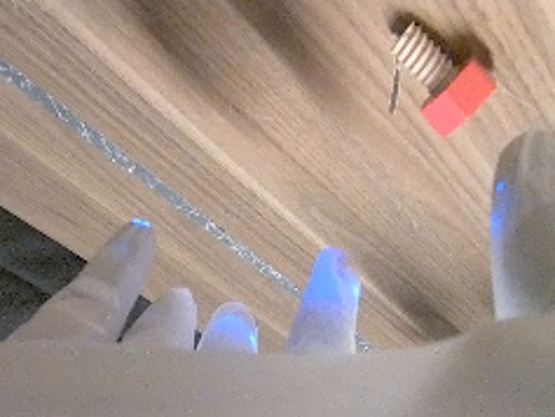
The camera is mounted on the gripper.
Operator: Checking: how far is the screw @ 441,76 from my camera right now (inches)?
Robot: Around 7.4 in
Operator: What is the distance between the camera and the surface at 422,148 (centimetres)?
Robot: Around 23.6 cm
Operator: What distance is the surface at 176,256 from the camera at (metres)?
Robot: Around 0.457 m
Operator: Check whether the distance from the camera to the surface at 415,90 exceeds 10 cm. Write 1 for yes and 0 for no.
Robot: 1
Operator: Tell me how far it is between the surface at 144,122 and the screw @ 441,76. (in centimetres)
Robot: Around 17.2 cm
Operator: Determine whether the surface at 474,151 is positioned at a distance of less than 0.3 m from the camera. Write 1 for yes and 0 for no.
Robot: 1
